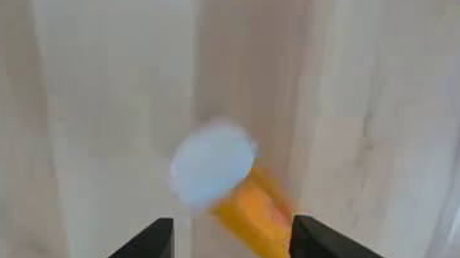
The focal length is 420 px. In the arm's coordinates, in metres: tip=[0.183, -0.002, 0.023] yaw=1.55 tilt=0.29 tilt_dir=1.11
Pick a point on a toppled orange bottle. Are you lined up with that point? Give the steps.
Toppled orange bottle: pixel (251, 216)
Where the gripper would land: (202, 178)
Gap right in the picture: about 0.016 m
Gap up in the picture: about -0.015 m
Picture right, in the arm's axes = (cos(yaw), sin(yaw)) = (cos(1.55), sin(1.55)) = (0.021, 1.000)
Picture up, in the arm's axes = (-sin(yaw), cos(yaw)) = (-1.000, 0.021)
Move = gap right * picture right + gap up * picture up = 0.016 * (0.021, 1.000) + (-0.015) * (-1.000, 0.021) = (0.015, 0.016) m
New position = tip + move = (0.183, -0.002) + (0.015, 0.016) = (0.198, 0.014) m
Length of the move = sqrt(0.015^2 + 0.016^2) = 0.022 m
Lined up (within 0.02 m)? 0.022 >= 0.02, so no
